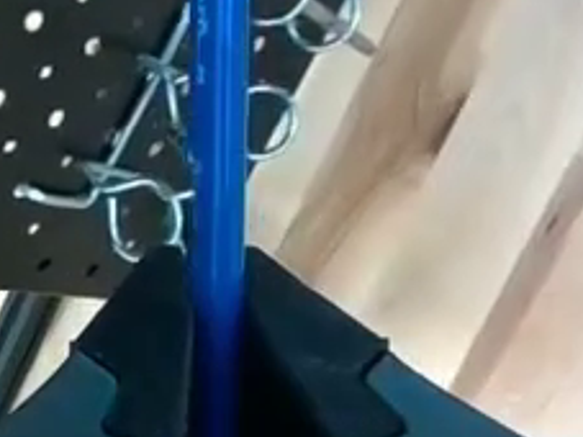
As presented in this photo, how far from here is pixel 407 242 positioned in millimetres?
337

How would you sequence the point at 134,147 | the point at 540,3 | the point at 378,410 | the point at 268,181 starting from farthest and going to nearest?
the point at 268,181 > the point at 540,3 > the point at 134,147 > the point at 378,410

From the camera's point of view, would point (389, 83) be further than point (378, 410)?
Yes

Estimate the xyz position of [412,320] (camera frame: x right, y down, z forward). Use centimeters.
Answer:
(4.3, 3.7, 33.3)

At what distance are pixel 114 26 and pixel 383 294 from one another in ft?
0.51

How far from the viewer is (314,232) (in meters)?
0.35

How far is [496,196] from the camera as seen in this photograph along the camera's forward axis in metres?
0.32

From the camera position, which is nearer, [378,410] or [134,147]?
[378,410]

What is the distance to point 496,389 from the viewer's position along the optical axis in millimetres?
318

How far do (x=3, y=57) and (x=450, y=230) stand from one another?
183mm

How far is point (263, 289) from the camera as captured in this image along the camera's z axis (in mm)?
92

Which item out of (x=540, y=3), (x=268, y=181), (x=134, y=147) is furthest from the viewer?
(x=268, y=181)

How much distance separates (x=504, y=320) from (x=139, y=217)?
0.13 meters

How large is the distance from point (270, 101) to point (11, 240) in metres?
0.12

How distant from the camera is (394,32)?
1.143 ft

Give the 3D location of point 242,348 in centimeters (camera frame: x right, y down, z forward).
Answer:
(-0.5, 1.3, 8.5)

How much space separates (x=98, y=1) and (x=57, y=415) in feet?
0.64

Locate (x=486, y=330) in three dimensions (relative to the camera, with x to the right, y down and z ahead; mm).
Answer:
(67, 39, 321)

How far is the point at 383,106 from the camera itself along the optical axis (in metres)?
0.35

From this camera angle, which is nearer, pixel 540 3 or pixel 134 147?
pixel 134 147

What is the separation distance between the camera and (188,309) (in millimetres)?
86

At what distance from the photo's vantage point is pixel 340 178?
352 mm
